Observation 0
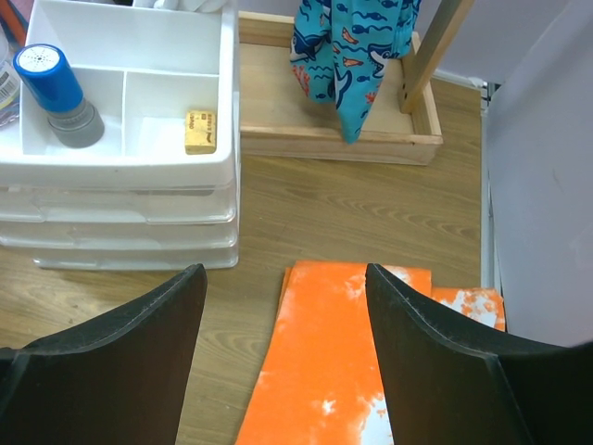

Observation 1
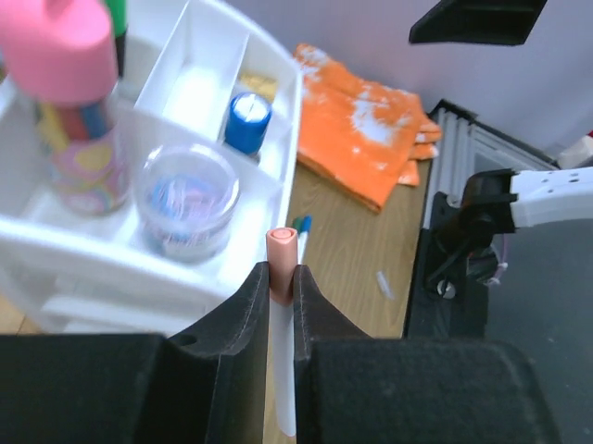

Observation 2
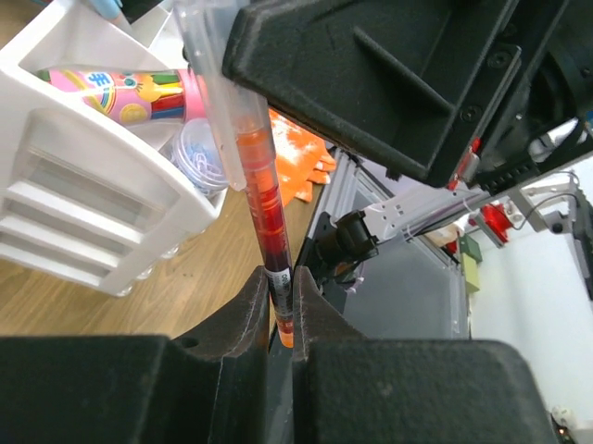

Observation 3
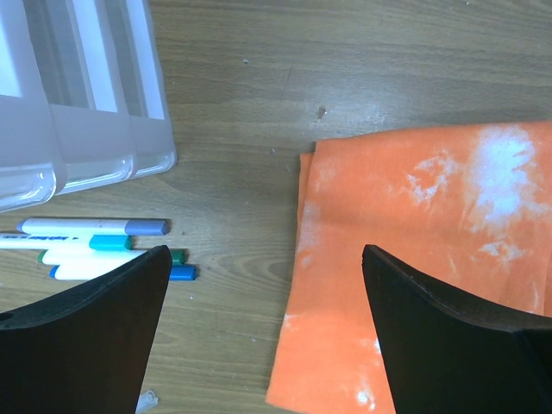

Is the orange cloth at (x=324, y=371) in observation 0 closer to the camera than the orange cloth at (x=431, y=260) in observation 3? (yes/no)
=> No
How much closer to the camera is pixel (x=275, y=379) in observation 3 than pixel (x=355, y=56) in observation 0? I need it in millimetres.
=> 112 mm
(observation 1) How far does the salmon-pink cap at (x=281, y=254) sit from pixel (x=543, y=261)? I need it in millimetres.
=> Roughly 688 mm
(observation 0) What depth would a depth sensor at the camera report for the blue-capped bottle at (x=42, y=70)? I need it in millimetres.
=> Roughly 208 mm
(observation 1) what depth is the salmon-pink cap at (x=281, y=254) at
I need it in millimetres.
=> Roughly 140 mm
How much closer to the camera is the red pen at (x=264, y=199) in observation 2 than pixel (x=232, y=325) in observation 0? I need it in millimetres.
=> 319 mm
